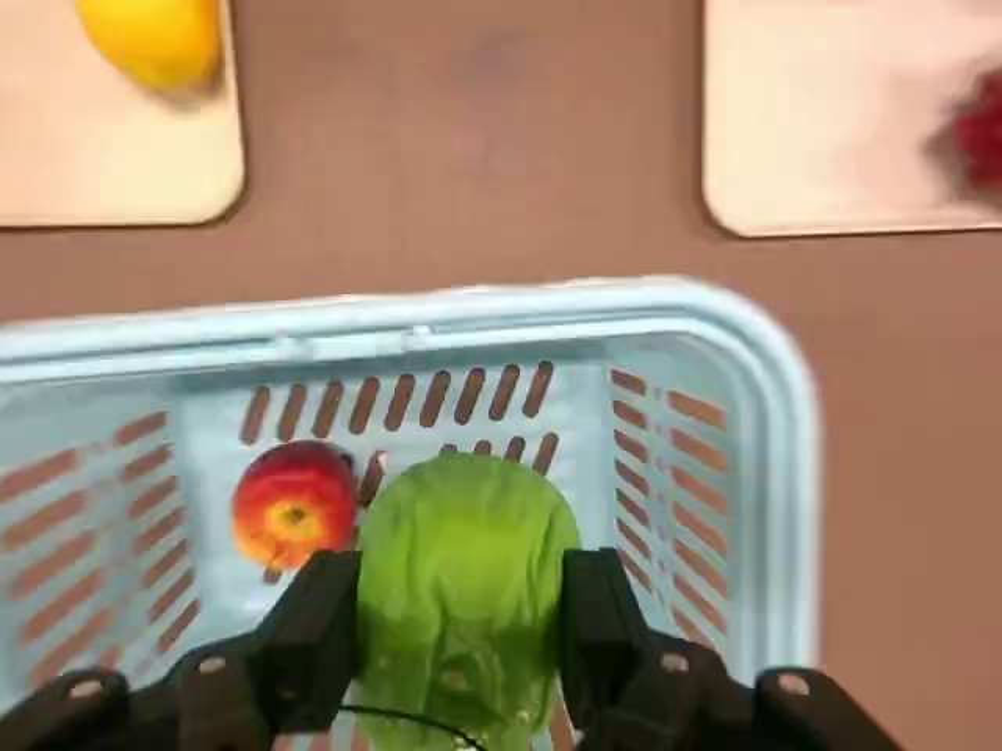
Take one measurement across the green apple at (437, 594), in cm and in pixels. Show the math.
Actual span ≈ 4.3 cm
Opposite edges: (357, 582), (558, 613)
Span in pixels = √((558 − 357)² + (613 − 582)²) = 203 px
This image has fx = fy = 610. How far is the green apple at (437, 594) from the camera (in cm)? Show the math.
Distance from the camera = focal length × actual span ÷ span in pixels = 610 × 4.3 ÷ 203 = 12.9 cm
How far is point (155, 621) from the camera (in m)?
0.314
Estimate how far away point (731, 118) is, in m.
0.369
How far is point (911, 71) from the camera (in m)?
0.379
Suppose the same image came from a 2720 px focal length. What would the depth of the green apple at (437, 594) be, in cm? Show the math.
Distance from the camera = focal length × actual span ÷ span in pixels = 2720 × 4.3 ÷ 203 = 57.6 cm
